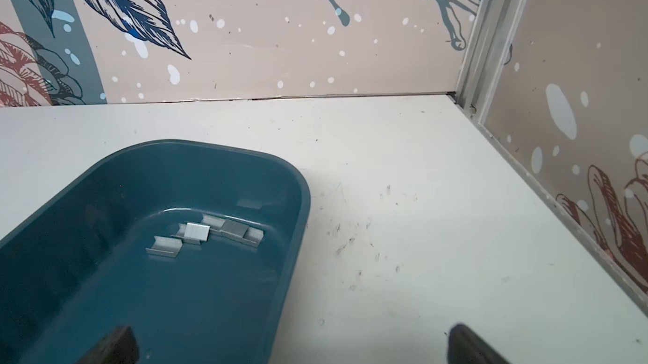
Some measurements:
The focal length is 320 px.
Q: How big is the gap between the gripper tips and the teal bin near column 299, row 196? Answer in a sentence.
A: The gap from the gripper tips to the teal bin near column 299, row 196 is around 118 mm.
